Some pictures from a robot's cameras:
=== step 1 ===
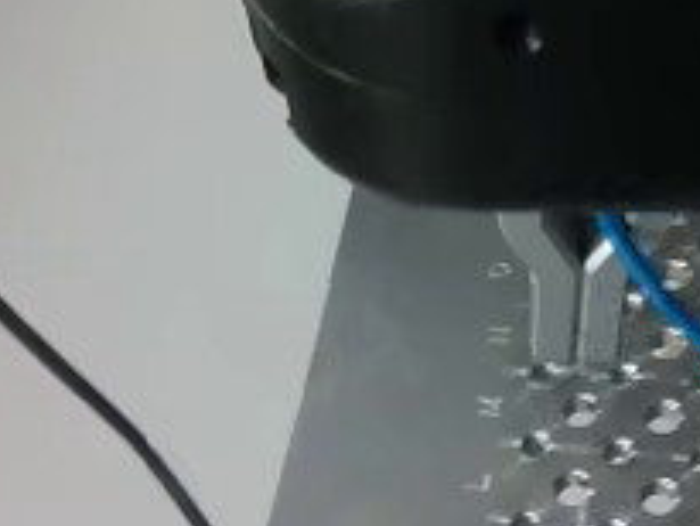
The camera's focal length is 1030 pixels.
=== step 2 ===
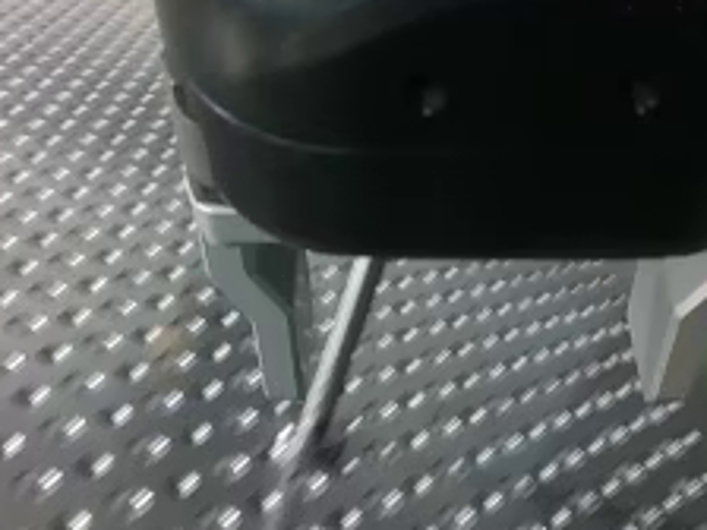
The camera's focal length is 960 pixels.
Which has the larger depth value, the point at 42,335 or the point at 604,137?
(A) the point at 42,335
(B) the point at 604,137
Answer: (A) the point at 42,335
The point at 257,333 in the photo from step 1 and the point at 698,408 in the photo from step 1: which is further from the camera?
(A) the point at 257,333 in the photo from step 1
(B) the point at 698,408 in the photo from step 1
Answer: (A) the point at 257,333 in the photo from step 1
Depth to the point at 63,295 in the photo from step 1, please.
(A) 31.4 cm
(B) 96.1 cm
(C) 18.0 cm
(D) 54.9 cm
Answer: (A) 31.4 cm
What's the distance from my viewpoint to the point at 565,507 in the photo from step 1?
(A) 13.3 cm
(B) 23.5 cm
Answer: (B) 23.5 cm
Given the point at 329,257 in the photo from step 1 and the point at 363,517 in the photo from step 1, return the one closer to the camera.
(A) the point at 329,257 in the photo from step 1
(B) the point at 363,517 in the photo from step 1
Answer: (B) the point at 363,517 in the photo from step 1
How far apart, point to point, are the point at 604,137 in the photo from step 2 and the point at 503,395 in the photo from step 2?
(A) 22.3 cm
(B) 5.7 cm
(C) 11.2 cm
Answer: (A) 22.3 cm
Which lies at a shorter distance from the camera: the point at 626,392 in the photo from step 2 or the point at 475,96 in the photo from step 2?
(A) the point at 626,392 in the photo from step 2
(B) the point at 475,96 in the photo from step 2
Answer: (B) the point at 475,96 in the photo from step 2
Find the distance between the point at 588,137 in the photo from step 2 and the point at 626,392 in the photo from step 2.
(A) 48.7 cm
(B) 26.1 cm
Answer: (B) 26.1 cm
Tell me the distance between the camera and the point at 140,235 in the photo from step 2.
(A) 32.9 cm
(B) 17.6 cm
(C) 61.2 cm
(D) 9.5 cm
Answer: (A) 32.9 cm
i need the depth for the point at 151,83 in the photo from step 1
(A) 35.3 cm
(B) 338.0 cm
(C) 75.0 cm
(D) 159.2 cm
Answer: (A) 35.3 cm
